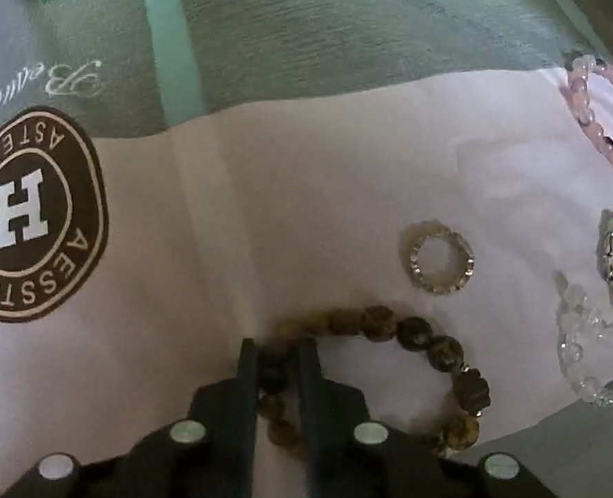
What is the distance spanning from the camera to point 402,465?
0.067 m

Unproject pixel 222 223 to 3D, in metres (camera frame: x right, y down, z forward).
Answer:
(-0.026, -0.008, 0.133)

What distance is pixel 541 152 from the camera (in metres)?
0.146

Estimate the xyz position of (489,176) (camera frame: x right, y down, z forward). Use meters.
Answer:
(0.066, -0.026, 0.142)

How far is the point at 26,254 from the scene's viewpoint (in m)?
0.127

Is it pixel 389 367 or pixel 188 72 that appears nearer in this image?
pixel 389 367

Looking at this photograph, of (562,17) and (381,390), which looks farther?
(562,17)

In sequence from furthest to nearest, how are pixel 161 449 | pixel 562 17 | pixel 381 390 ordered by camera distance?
pixel 562 17 → pixel 381 390 → pixel 161 449

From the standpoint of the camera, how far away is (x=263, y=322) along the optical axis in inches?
5.00

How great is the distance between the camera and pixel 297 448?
117 mm

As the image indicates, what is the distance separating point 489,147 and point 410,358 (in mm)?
82

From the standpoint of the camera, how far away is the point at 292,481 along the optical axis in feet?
0.380

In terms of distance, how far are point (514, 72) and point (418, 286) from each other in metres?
0.104

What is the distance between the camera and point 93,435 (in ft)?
0.377

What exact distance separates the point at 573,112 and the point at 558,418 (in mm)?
124

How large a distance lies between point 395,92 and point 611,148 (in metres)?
0.103

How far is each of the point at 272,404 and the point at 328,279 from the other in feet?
0.137

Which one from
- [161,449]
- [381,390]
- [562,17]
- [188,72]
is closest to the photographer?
[161,449]

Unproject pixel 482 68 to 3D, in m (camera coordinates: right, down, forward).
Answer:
(0.074, -0.073, 0.154)

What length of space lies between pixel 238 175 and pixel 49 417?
0.104 m

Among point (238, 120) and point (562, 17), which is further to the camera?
point (562, 17)

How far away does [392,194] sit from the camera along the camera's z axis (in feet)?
0.454

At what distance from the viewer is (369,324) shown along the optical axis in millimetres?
124
